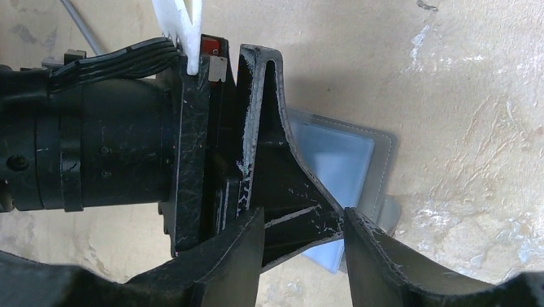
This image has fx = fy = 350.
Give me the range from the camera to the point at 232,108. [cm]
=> 14.7
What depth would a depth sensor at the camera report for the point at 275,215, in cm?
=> 17.0
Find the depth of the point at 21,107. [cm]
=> 12.8
